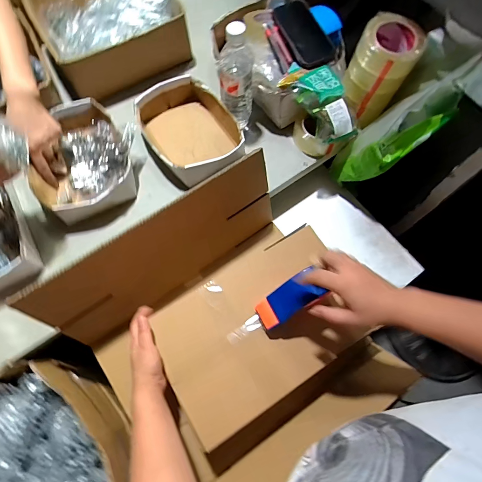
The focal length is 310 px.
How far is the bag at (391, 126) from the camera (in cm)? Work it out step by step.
Edge pixels: (337, 179), (457, 85)
Actual size: about 32.9 cm
Size in pixels = sqrt((457 - 337)^2 + (179 - 85)^2) = 152 px
Distance = focal length * actual size / size in pixels = 310 * 32.9 / 152 = 67.1 cm
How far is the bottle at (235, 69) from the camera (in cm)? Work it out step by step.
Edge pixels: (242, 22), (239, 128)
Actual size: about 22.6 cm
Size in pixels = sqrt((242 - 239)^2 + (128 - 22)^2) = 106 px
Distance = focal length * actual size / size in pixels = 310 * 22.6 / 106 = 66.1 cm
